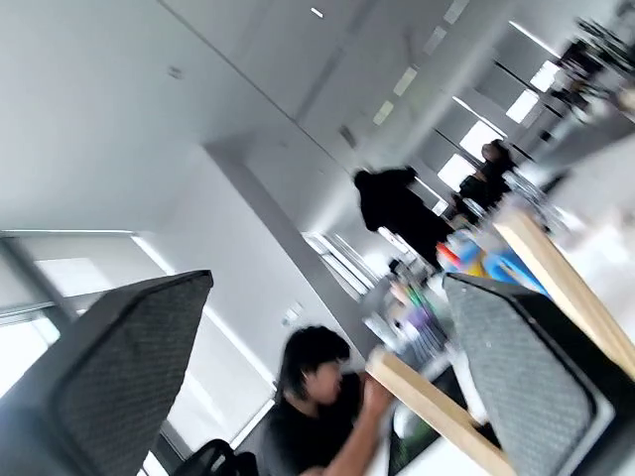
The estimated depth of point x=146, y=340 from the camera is 2.6 in.
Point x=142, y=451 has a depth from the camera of 2.5 in.
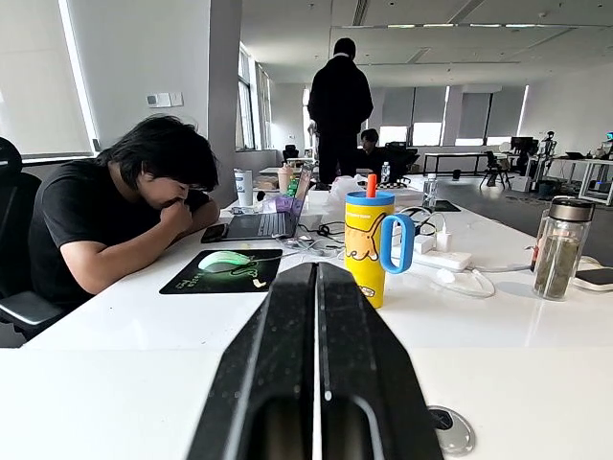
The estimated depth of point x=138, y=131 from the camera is 30.7 in.
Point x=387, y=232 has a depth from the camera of 18.9 in.
